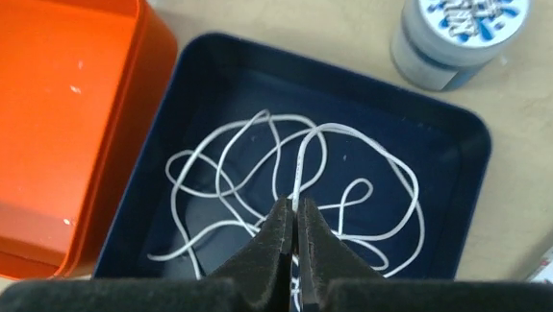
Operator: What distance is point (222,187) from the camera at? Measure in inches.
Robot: 11.2 in
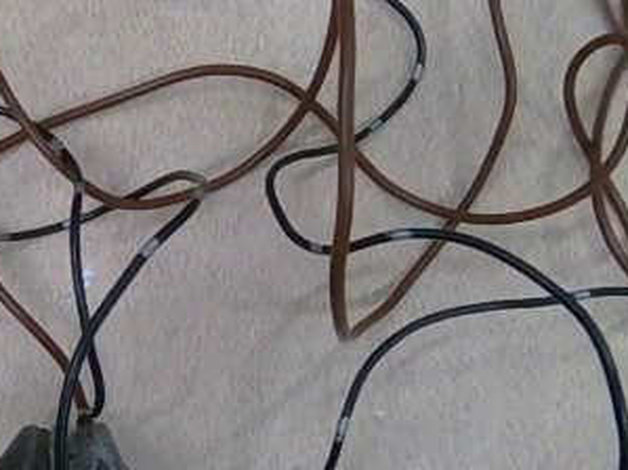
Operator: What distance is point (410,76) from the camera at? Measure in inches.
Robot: 6.7 in
